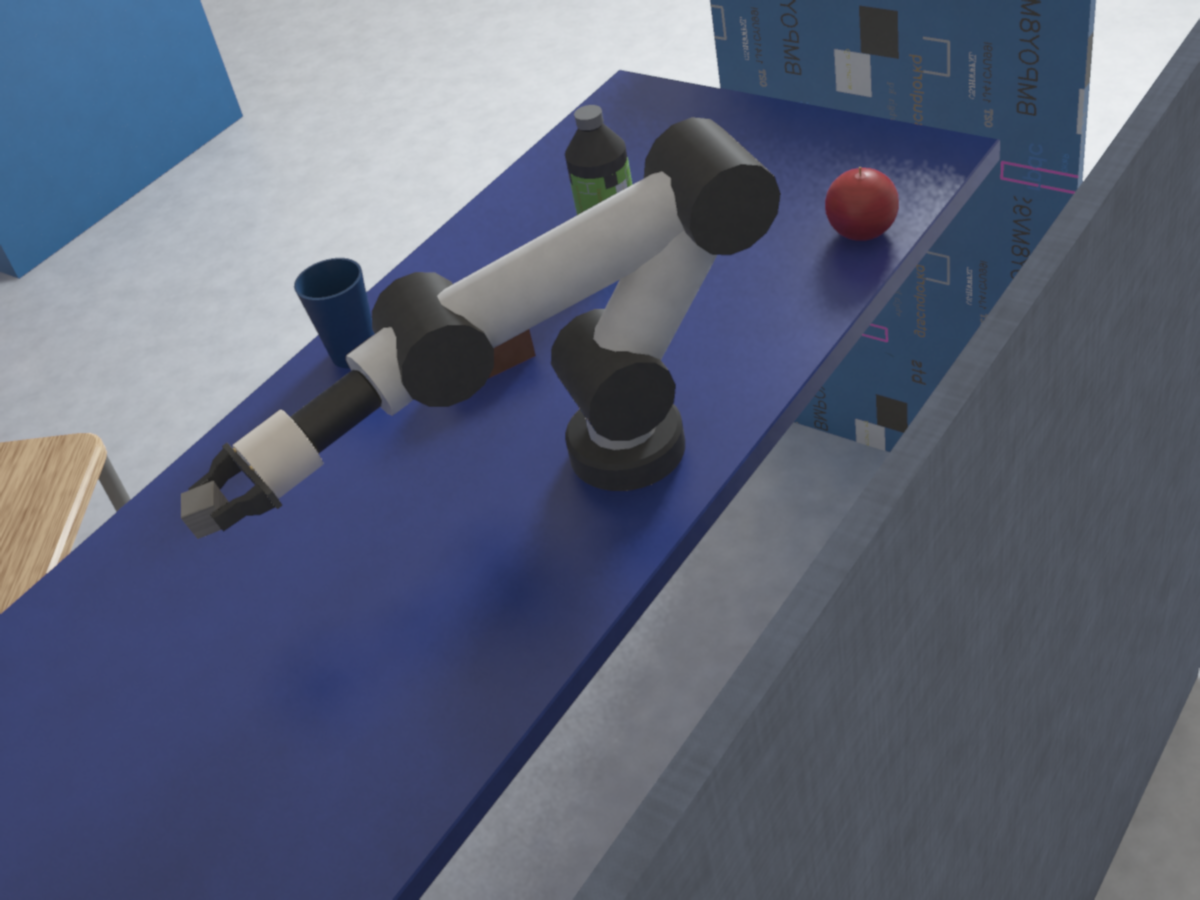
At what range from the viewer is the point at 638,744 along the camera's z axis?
2141 mm

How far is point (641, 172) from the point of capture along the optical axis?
1742mm

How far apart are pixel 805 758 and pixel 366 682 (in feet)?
1.802

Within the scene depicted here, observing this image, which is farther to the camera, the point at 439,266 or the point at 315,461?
the point at 439,266

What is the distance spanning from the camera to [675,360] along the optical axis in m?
1.472

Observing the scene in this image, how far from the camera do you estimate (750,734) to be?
2.282 feet

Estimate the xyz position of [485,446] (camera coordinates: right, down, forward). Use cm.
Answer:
(-11.3, -0.3, 142.2)

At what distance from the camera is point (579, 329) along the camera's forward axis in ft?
4.291

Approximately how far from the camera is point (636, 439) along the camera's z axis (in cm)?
133.2

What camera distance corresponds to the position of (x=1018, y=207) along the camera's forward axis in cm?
202.3

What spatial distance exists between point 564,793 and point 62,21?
221.9 centimetres

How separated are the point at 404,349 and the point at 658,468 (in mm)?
263

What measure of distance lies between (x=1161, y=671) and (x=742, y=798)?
1218 mm

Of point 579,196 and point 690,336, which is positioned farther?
point 579,196

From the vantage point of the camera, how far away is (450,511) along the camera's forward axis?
1.363 meters

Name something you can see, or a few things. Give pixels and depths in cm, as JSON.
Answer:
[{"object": "cup", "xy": [339, 311], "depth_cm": 149.1}]

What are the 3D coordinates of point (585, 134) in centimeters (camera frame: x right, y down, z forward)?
(-1.6, -34.1, 156.2)

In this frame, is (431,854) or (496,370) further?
(496,370)
